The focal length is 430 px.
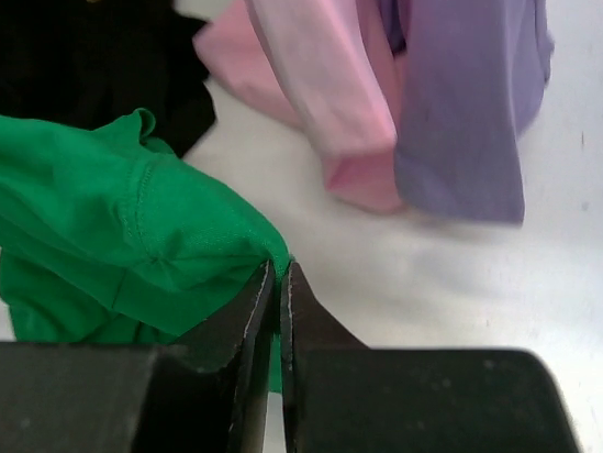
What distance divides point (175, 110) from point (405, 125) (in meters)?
0.380

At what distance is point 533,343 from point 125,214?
31.5cm

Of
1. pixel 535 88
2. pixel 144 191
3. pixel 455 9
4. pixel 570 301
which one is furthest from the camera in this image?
pixel 570 301

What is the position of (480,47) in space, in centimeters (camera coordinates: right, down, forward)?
(8.0, -7.9, 19.0)

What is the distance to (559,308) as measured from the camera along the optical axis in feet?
1.113

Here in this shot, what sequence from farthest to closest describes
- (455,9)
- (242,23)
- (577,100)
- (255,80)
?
(242,23), (255,80), (577,100), (455,9)

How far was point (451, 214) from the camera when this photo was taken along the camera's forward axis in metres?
0.286

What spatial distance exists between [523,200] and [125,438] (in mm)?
258

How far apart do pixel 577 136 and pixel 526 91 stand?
7.02 inches

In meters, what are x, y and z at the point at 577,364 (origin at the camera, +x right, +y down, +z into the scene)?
(0.206, 0.103, 0.319)

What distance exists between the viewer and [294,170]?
468mm

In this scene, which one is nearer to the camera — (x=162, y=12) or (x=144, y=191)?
(x=144, y=191)

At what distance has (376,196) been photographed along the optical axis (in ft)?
1.292

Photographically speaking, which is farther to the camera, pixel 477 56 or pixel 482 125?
pixel 482 125

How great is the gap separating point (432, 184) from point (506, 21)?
117 mm

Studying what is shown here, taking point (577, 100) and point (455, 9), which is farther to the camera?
point (577, 100)

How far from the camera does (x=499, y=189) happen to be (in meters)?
0.247

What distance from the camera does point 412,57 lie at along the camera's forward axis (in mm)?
224

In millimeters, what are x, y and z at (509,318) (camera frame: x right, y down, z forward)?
(167, 74, 346)

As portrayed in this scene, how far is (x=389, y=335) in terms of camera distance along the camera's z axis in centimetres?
36.4

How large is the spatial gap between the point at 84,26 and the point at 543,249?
542mm

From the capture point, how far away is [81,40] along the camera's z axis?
0.505m

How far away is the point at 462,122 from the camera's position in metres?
0.227
